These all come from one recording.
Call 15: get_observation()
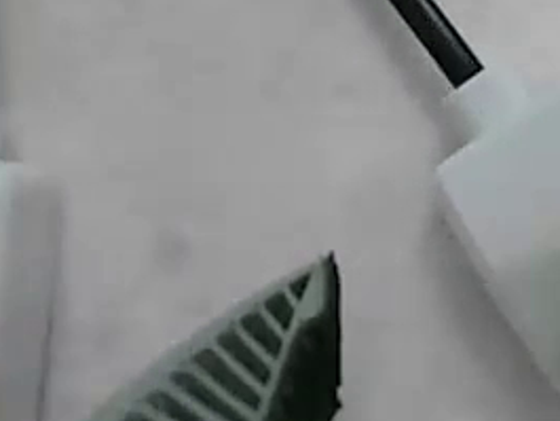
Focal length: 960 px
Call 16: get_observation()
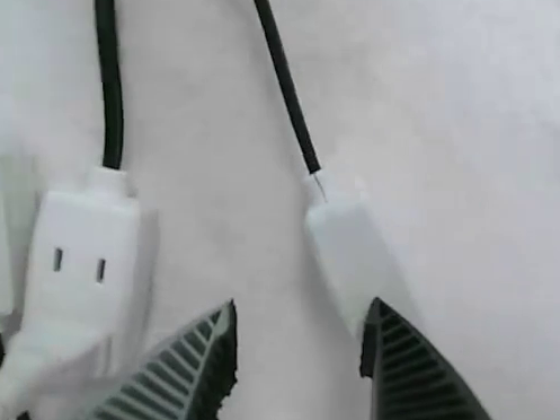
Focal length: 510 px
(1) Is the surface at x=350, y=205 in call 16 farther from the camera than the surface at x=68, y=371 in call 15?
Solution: No.
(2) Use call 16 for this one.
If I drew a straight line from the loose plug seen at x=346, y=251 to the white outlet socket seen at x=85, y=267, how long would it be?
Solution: 7 centimeters.
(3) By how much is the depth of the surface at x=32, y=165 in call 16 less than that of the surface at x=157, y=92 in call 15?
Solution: 2 centimeters.
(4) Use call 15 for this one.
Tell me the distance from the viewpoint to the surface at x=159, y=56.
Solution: 15 centimeters.
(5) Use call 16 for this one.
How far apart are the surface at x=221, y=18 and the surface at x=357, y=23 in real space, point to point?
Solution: 3 centimeters.
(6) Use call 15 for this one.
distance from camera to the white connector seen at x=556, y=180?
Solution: 14 centimeters.
